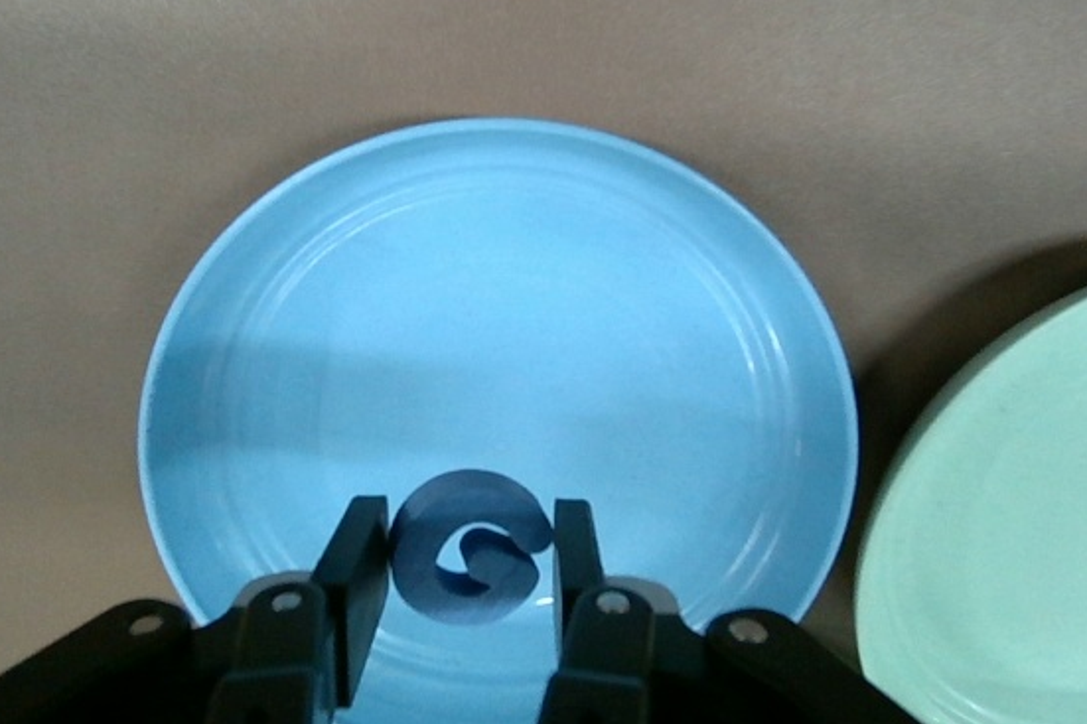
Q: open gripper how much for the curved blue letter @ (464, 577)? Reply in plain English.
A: From the image, the width of the curved blue letter @ (464, 577) is estimated at 3.0 centimeters.
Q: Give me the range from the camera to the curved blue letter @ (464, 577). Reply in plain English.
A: Relative to the camera, the curved blue letter @ (464, 577) sits at a depth of 15.5 centimeters.
